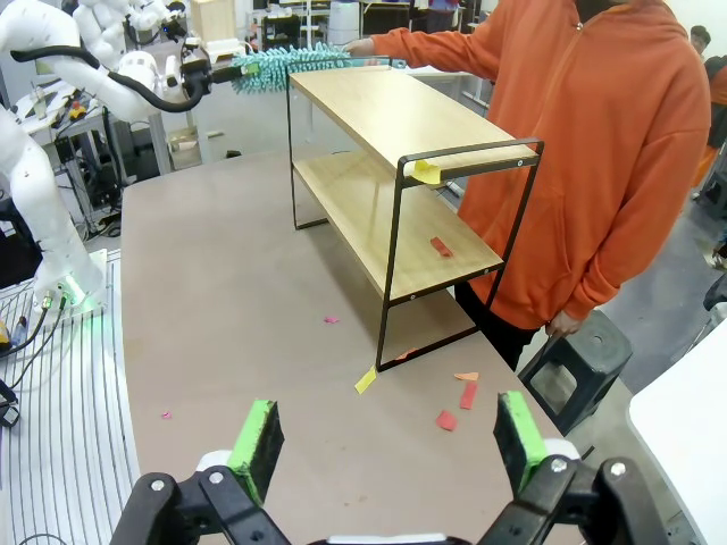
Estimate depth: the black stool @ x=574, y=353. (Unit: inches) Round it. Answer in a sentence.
The black stool @ x=574, y=353 sits 36 inches from the camera.
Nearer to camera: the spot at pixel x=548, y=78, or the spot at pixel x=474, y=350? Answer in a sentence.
Comparing how far the spot at pixel x=548, y=78 and the spot at pixel x=474, y=350 are from the camera, the nearer is the spot at pixel x=548, y=78.
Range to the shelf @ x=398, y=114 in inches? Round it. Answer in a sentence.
Looking through the camera, the shelf @ x=398, y=114 is about 20 inches away.
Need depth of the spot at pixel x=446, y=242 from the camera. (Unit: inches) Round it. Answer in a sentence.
Along the camera's viewing axis, the spot at pixel x=446, y=242 is 23 inches out.
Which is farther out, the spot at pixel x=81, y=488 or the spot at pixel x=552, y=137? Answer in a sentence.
Between the spot at pixel x=81, y=488 and the spot at pixel x=552, y=137, the one lying at greater depth is the spot at pixel x=81, y=488.
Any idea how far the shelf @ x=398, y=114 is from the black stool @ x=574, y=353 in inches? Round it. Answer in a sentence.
The distance from the shelf @ x=398, y=114 to the black stool @ x=574, y=353 is 30 inches.
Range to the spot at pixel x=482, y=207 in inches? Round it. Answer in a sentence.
From the viewpoint of this photo, the spot at pixel x=482, y=207 is 26 inches away.
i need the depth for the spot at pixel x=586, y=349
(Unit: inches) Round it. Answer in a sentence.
As far as I can tell, the spot at pixel x=586, y=349 is 36 inches from the camera.
